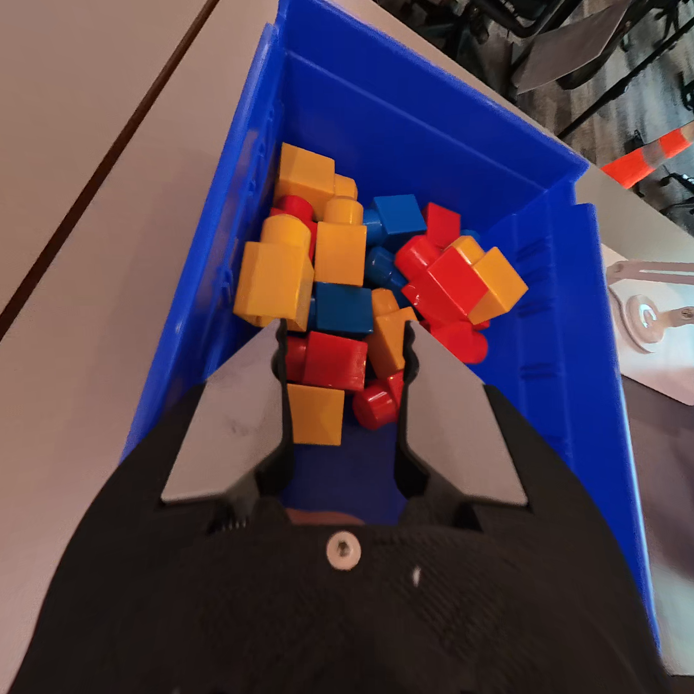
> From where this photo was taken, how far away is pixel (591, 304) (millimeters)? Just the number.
177
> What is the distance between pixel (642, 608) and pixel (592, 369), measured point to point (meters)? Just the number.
0.156
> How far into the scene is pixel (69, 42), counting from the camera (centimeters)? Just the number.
19.1
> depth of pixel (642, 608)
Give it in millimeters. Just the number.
47
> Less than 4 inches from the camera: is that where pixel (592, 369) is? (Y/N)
N
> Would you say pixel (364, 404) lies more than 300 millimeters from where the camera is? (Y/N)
N
